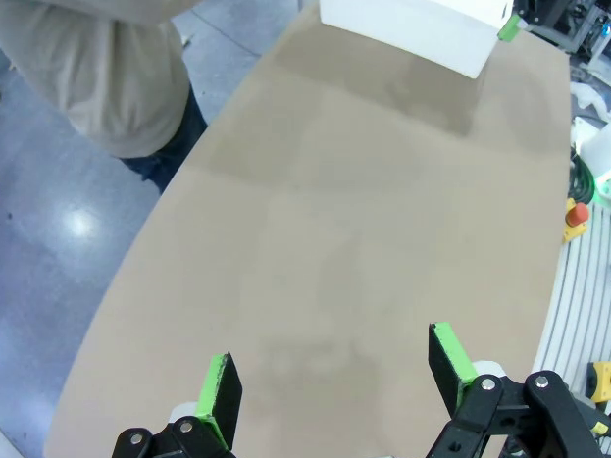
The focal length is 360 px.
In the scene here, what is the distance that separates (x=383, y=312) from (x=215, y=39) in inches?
74.29

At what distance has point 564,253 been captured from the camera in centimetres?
59.5

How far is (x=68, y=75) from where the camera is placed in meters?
0.415

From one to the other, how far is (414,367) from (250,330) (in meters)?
0.217

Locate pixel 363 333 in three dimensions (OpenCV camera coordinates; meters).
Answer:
(0.074, 0.134, 0.437)

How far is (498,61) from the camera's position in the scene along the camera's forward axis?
0.598m

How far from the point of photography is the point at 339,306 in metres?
0.451

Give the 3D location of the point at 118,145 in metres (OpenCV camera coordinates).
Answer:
(-0.367, -0.164, 0.620)

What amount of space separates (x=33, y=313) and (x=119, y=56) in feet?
5.059

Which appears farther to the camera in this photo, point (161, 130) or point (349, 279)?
point (161, 130)

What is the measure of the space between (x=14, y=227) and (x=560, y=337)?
2.353 m

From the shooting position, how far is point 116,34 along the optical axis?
42.4 centimetres

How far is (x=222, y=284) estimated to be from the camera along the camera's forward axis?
0.465 meters

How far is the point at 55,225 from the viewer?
1.508 m

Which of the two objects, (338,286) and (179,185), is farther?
(179,185)

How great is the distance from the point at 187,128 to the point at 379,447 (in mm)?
716

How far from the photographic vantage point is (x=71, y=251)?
4.779 feet

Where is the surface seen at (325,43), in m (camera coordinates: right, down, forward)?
(0.037, -0.351, 0.613)

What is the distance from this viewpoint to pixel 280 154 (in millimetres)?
530

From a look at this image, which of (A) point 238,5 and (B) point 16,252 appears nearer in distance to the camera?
(B) point 16,252

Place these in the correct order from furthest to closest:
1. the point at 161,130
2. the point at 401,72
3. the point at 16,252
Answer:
the point at 16,252, the point at 161,130, the point at 401,72

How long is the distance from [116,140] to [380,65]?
1.676 feet

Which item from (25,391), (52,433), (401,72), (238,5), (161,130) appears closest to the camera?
(52,433)
